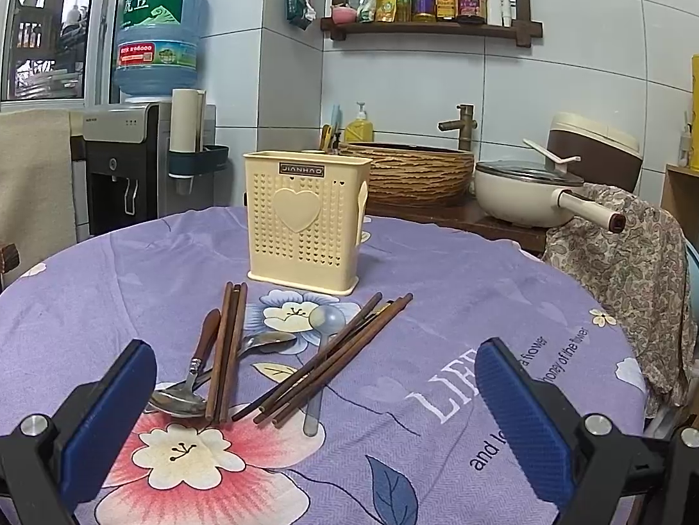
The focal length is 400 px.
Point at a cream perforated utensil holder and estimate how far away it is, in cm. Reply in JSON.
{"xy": [306, 223], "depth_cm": 45.1}
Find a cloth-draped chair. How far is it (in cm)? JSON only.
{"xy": [628, 262], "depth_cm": 67.3}
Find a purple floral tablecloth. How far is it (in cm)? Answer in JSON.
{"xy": [442, 486], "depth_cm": 18.4}
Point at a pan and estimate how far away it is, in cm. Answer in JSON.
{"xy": [532, 194], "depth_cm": 75.8}
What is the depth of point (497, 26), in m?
1.031
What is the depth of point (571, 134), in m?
0.884
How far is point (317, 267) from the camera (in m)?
0.463
